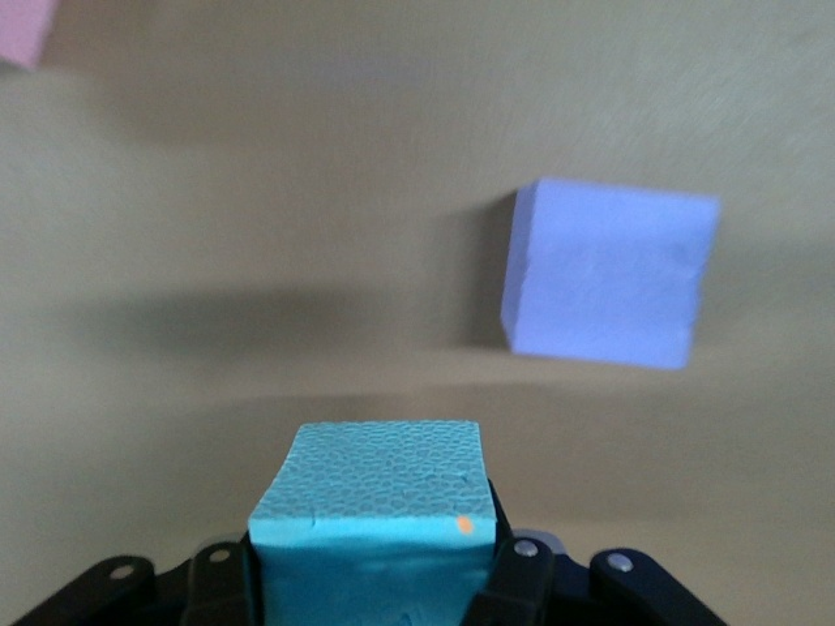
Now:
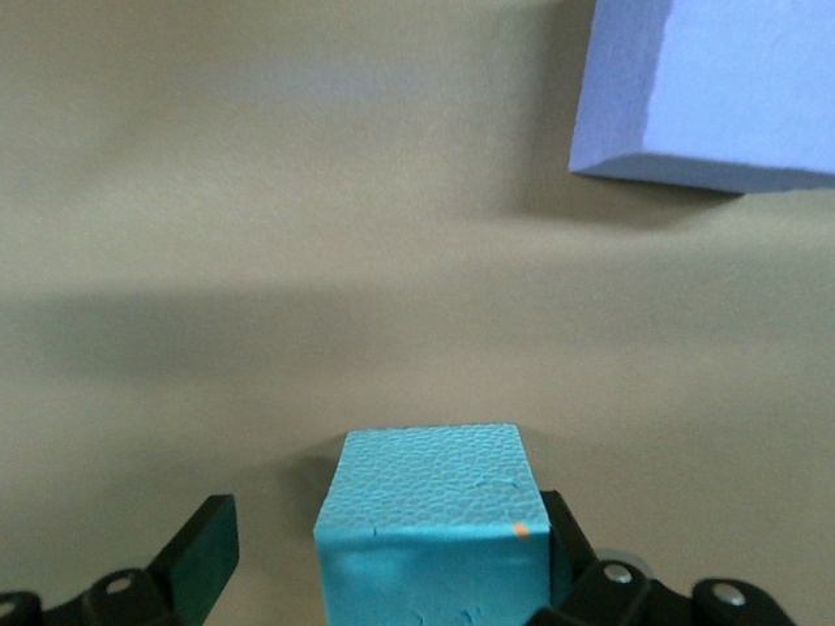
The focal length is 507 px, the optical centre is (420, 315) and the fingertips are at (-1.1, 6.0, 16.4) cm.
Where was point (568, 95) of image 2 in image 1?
[500, 273]
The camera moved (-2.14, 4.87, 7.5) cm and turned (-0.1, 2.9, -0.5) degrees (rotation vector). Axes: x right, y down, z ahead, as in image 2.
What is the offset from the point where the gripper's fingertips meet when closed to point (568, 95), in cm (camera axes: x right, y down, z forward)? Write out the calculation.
Match in image 1: (500, 273)
Lens distortion: small
With the camera's turn undone = (500, 273) rotated by (0.1, -2.9, 0.5) degrees = (474, 273)
Parallax in y = 273 − 95 = 178 px
Pixels from centre = 273 − 315 = -42 px
Depth = (focal length × move down − pixels from centre × move ahead) / parallax = (507 × 4.87 − (-42) × 7.5) / 178 = (2469.09 − (-315)) / 178 = 2784.09 / 178 = 15.6 cm
Right of the camera = (x − centre x) × depth / focal length = (568 − 420) × 15.6 / 507 = 4.6 cm
Down from the camera = (y − centre y) × depth / focal length = (95 − 315) × 15.6 / 507 = -6.8 cm
From the fingertips = (right, down, depth) − fingertips = (4.6, -6.8, 15.6) − (-1.1, 6.0, 16.4) = (5.7, -12.8, -0.8) cm
Between the fingers? no
